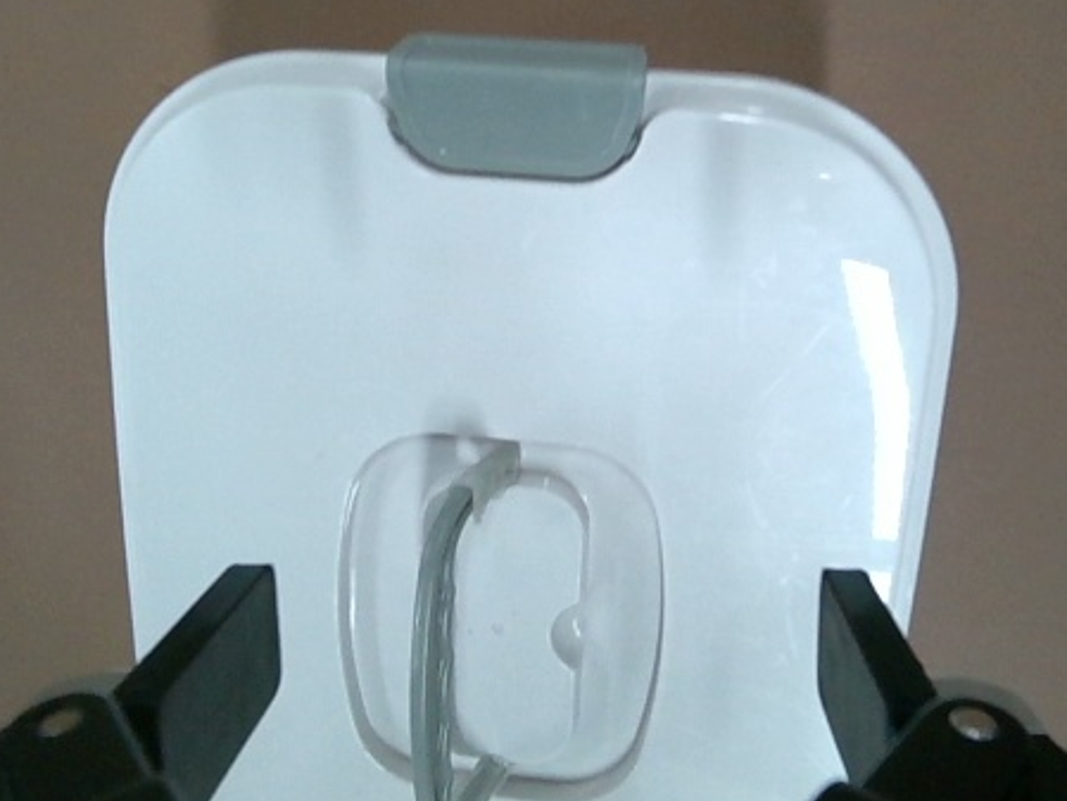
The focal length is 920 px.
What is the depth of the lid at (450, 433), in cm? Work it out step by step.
Physical size: about 23.6 cm
Edges: (117, 433), (935, 433)
Size in the image = 935 - 117 = 818 px
Distance from the camera = focal length * physical size / size in the image = 920 * 23.6 / 818 = 26.5 cm
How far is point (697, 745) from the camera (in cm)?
28.0
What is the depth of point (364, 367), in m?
0.257
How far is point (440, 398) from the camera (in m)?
0.258
